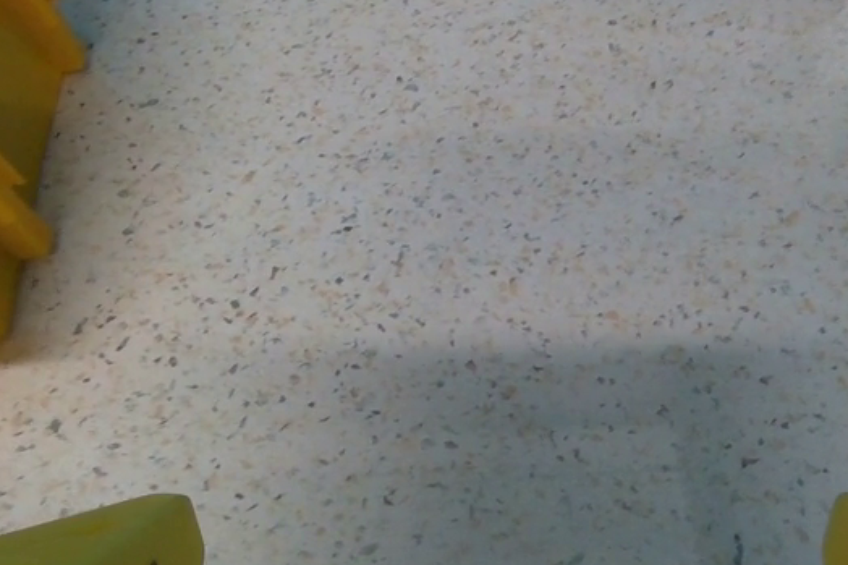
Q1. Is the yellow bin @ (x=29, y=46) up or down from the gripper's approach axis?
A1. Move the gripper up.

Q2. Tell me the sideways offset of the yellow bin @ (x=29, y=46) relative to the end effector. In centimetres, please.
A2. Looks like 17.3 centimetres to the left.

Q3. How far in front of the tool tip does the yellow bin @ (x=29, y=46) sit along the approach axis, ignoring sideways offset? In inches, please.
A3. About 6.8 inches, forward only.

